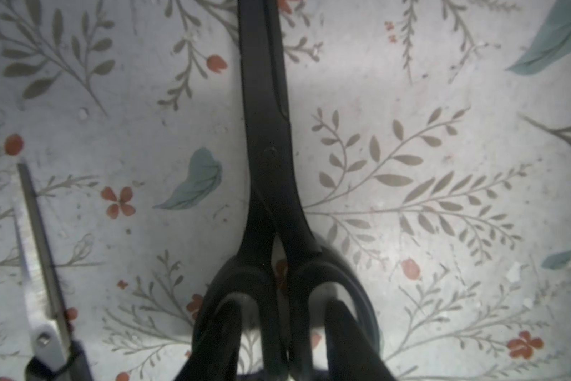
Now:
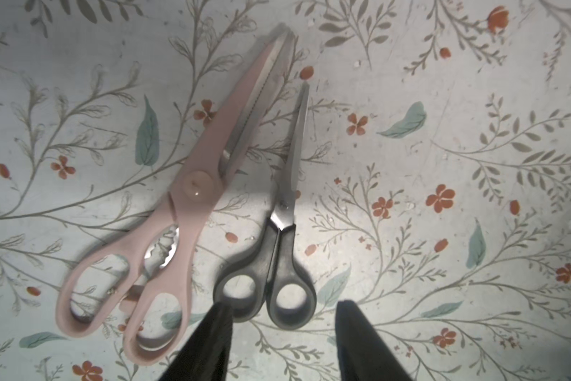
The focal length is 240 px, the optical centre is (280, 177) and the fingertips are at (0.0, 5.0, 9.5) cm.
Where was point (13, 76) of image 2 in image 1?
out of view
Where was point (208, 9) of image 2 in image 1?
out of view
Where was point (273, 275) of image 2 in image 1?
out of view
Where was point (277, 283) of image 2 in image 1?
out of view
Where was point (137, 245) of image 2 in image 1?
out of view
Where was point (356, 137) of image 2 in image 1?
[125, 219]
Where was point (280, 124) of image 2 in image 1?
[7, 225]
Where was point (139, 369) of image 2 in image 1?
out of view
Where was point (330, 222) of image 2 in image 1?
[135, 341]
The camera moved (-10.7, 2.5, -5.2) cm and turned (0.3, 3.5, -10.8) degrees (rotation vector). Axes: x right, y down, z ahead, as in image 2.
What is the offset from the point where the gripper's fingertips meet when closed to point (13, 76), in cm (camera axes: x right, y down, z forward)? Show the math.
In image 1: out of view, so can't triangulate
Estimated depth: about 12.5 cm
Right of the camera: about -14.0 cm
Down from the camera: about -4.9 cm
Offset = (right, down, depth) - fingertips = (-14.0, -4.9, 12.5) - (0.0, 5.0, 9.5) = (-14.0, -9.9, 3.0) cm
Between the fingers? no
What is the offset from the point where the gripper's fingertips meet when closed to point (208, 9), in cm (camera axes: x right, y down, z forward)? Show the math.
In image 1: out of view, so can't triangulate
Estimated depth: about 12.1 cm
Right of the camera: about -3.6 cm
Down from the camera: about -7.9 cm
Offset = (right, down, depth) - fingertips = (-3.6, -7.9, 12.1) - (0.0, 5.0, 9.5) = (-3.6, -12.9, 2.6) cm
Between the fingers? no
